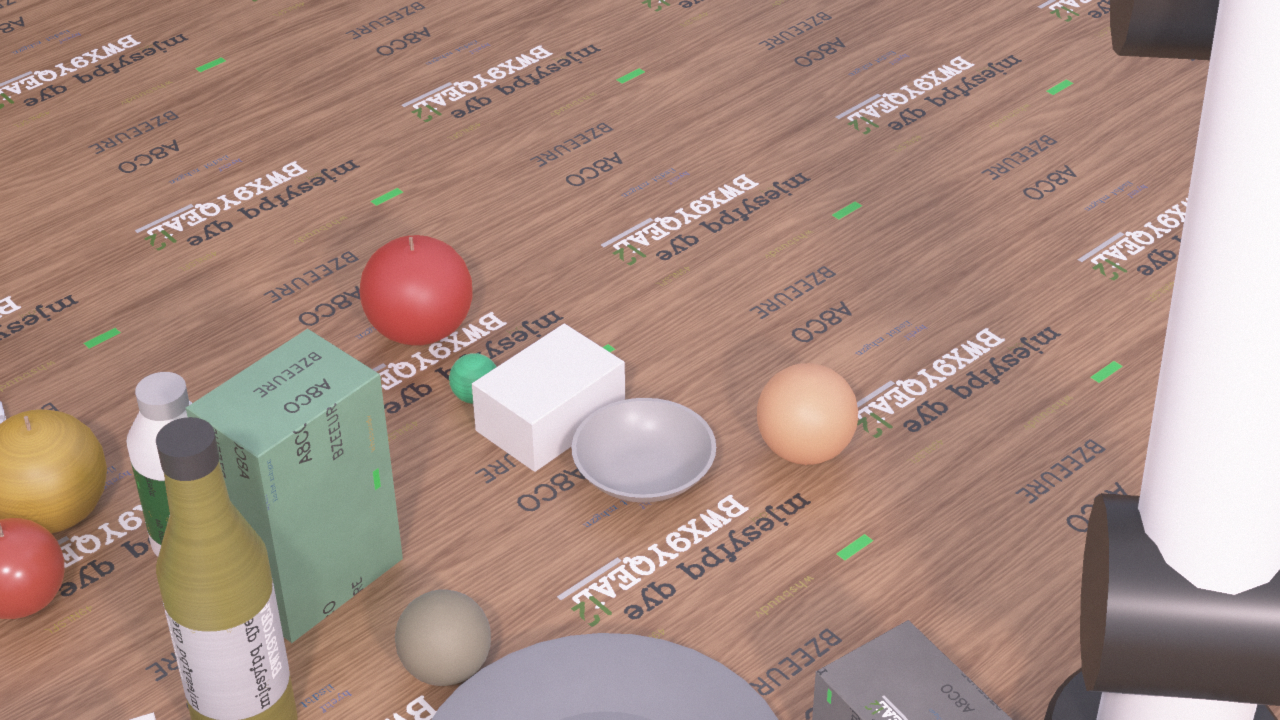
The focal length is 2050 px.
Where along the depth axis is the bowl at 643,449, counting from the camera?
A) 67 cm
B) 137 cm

B)

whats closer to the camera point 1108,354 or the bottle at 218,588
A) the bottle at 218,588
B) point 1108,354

A)

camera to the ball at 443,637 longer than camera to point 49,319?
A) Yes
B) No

B)

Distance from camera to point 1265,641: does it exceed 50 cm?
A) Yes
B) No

A)

